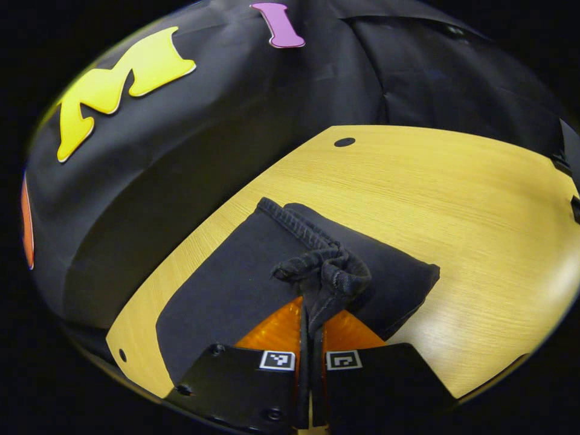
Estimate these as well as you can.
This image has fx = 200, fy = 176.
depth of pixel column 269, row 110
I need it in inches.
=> 17.0in from the camera.
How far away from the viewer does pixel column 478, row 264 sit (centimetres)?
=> 12.3cm or so.
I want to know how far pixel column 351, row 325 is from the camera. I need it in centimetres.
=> Roughly 9.4cm.
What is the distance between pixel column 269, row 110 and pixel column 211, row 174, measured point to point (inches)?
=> Just about 9.3in.
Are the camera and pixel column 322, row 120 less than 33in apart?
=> Yep.
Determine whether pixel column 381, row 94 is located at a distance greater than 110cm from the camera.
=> Nope.
